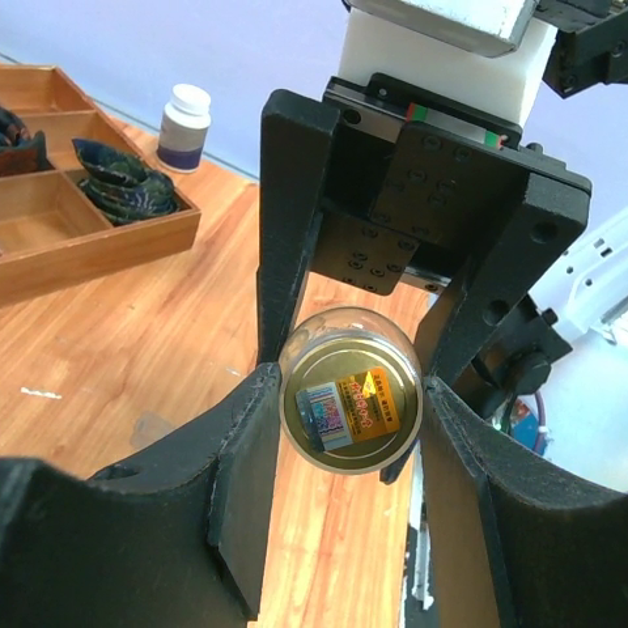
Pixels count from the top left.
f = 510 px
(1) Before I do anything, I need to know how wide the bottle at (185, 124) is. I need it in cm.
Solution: About 4.8 centimetres, judging by the image.
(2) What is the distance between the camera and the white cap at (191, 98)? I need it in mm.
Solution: Looks like 552 millimetres.
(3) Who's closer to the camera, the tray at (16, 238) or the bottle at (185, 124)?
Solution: I'd say the tray.
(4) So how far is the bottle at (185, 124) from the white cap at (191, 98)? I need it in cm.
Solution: Roughly 2.9 centimetres in a straight line.
